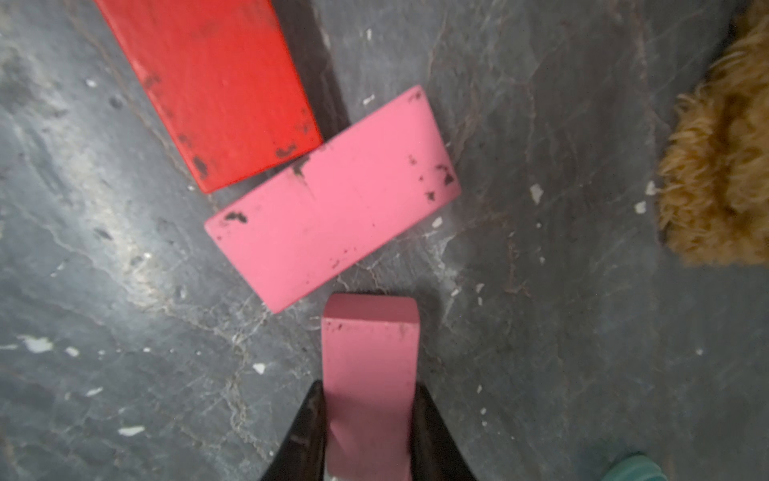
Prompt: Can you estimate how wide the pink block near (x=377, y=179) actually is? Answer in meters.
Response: 0.029 m

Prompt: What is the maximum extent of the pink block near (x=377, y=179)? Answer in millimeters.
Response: 61 mm

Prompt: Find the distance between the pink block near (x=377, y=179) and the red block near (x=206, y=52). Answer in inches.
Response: 1.8 in

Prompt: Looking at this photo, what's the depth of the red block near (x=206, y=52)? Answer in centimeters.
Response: 5.7 cm

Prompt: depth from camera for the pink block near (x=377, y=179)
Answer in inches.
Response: 2.8 in

